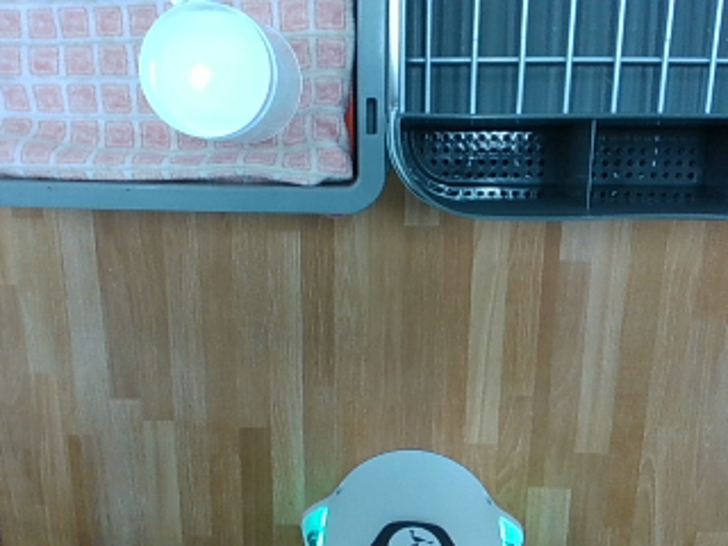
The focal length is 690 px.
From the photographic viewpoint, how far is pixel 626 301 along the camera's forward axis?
544mm

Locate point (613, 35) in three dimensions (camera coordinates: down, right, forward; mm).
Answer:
(-154, 155, 458)

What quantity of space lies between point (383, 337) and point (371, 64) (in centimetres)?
23.9

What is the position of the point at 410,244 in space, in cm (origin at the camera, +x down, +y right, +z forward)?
(-2.1, 2.7, 53.8)

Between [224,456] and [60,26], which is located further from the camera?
[224,456]

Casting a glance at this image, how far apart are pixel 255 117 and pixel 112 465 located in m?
0.389

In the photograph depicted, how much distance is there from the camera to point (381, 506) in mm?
535

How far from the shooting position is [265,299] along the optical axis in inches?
21.84

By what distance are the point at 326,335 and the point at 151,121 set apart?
0.219 m

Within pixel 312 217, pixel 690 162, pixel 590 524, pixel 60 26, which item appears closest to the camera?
pixel 60 26

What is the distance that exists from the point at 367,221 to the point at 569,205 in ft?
0.598

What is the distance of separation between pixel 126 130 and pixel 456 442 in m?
0.352

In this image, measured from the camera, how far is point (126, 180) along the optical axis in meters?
0.420

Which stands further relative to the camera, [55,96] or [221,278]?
[221,278]

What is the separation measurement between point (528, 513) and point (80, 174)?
0.444 meters

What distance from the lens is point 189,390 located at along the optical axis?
0.579 m

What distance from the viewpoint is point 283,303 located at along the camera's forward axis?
1.821ft

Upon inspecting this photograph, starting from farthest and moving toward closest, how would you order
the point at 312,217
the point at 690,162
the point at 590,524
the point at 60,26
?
the point at 590,524 → the point at 312,217 → the point at 690,162 → the point at 60,26

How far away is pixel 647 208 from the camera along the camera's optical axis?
0.411 meters

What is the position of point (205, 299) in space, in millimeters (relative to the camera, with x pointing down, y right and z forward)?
(22, -136, 557)

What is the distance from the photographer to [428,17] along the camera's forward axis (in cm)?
44.8

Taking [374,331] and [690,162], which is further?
[374,331]

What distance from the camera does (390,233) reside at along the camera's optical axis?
53.6 centimetres
